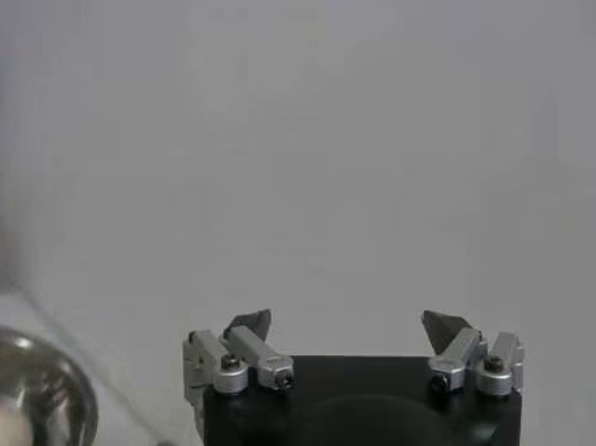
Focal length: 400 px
Question: Identify the one closer to the camera: the point at [114, 429] or the point at [6, 223]. Answer in a sentence.
Answer: Pretty sure it's the point at [114, 429].

Question: Identify the one closer to the camera: the point at [514, 419] or the point at [47, 426]. Answer in a sentence.
Answer: Pretty sure it's the point at [514, 419].

Question: Identify the one closer to the camera: the point at [112, 199] or the point at [124, 427]. Answer in a sentence.
Answer: Pretty sure it's the point at [124, 427].

Question: Given 90 centimetres, is the point at [457, 275] nearer the camera than that?
Answer: Yep

